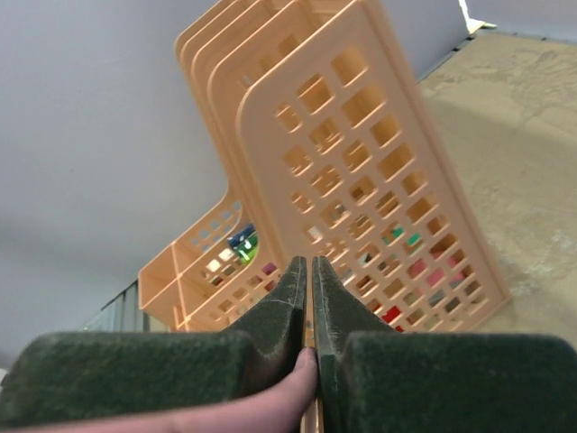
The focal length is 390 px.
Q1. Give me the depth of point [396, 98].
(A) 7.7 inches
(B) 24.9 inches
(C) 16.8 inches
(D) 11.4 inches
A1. A

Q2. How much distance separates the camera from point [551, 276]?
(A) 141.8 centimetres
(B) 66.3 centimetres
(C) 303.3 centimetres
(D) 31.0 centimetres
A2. D

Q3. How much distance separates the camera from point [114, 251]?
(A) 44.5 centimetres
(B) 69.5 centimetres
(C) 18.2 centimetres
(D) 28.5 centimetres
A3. B

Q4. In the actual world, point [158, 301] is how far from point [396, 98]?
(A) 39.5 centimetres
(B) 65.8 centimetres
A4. A

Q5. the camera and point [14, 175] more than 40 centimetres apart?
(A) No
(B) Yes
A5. B

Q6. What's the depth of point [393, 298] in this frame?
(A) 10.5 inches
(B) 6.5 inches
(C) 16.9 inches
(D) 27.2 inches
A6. A

